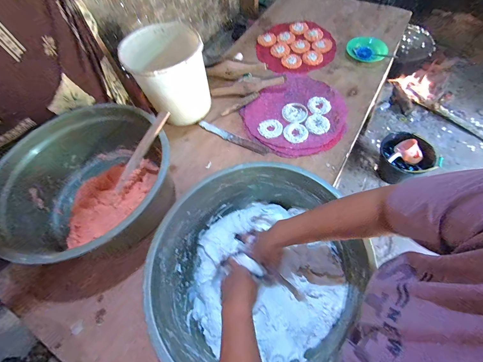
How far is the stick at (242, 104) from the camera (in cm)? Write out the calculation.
Endpoints: (220, 115), (259, 92)
True span ≈ 16.4 cm
Span in the image = √((259 − 220)² + (115 − 92)²) = 45 px
Focal length ≈ 250 px
Depth = focal length × true span ÷ span in the image = 250 × 16.4 ÷ 45 = 91.1 cm
